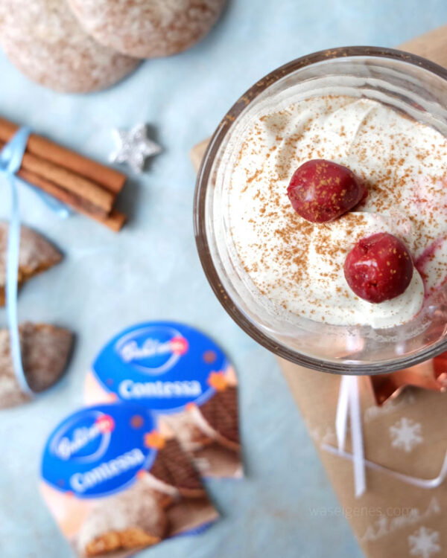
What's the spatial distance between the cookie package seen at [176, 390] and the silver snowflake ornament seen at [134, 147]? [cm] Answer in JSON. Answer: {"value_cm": 11.1}
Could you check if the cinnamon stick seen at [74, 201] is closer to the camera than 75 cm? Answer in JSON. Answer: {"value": true}
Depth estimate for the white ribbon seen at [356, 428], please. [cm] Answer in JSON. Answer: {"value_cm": 33.1}
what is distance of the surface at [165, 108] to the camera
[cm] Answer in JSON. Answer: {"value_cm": 37.8}
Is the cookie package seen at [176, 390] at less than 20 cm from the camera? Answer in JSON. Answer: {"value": false}
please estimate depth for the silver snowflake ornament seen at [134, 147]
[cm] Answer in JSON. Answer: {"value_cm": 37.5}
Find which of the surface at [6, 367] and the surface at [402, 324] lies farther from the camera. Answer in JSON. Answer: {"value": "surface at [6, 367]"}
